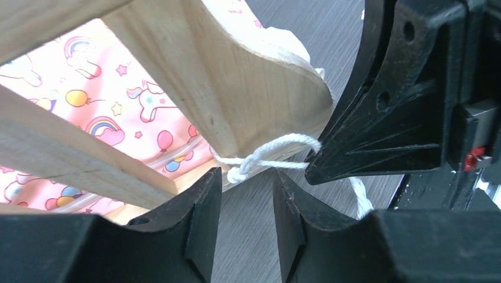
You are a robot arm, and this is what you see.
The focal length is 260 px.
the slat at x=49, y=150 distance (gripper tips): 3.7 in
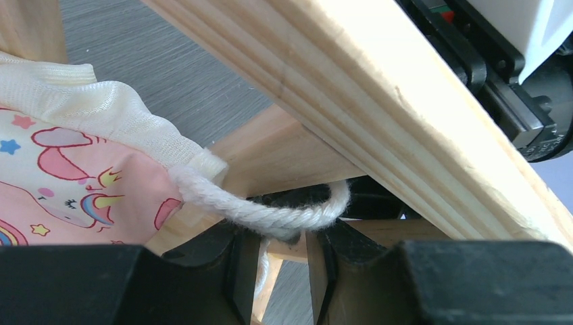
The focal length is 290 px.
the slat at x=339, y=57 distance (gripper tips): 4.1 in
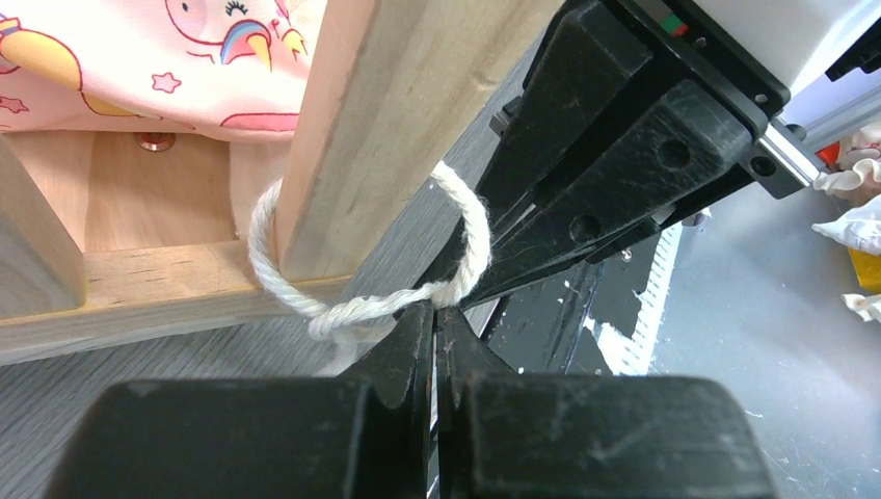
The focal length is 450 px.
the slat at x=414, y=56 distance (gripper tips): 4.0 in
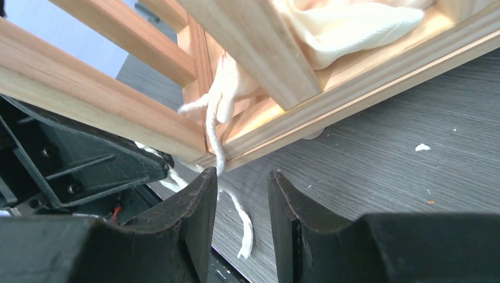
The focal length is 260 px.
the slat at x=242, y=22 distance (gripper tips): 3.3 in
